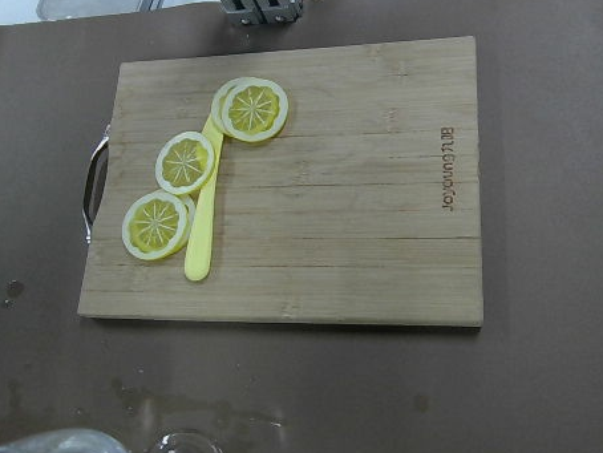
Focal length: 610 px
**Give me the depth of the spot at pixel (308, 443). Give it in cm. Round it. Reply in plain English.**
The distance from the camera to the spot at pixel (308, 443) is 46 centimeters.

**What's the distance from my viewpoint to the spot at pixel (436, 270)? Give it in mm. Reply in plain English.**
The spot at pixel (436, 270) sits 455 millimeters from the camera.

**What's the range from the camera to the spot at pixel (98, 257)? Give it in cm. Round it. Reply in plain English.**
Along the camera's viewing axis, the spot at pixel (98, 257) is 53 centimeters out.

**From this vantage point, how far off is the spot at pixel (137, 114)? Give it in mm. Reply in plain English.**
Seen from the camera, the spot at pixel (137, 114) lies at a depth of 566 millimeters.

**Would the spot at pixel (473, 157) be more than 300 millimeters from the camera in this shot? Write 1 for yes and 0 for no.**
1

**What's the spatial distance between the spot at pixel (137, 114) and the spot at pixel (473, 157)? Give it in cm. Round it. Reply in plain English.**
Measured point to point, the spot at pixel (137, 114) and the spot at pixel (473, 157) are 30 centimeters apart.

